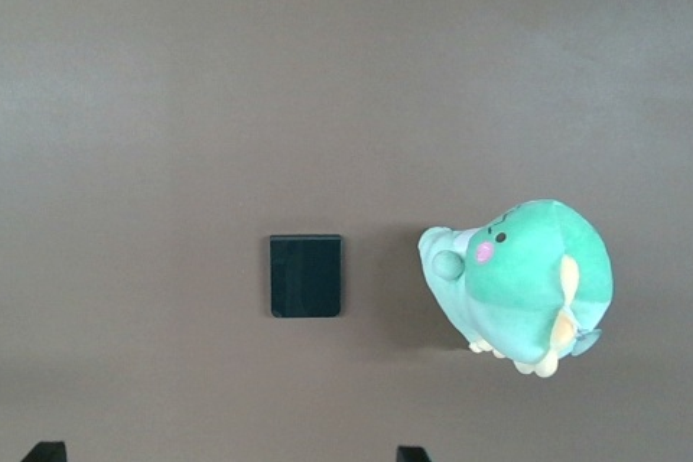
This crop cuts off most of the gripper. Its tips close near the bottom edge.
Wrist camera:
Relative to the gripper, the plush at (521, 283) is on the right.
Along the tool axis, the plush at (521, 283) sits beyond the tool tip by 24 centimetres.
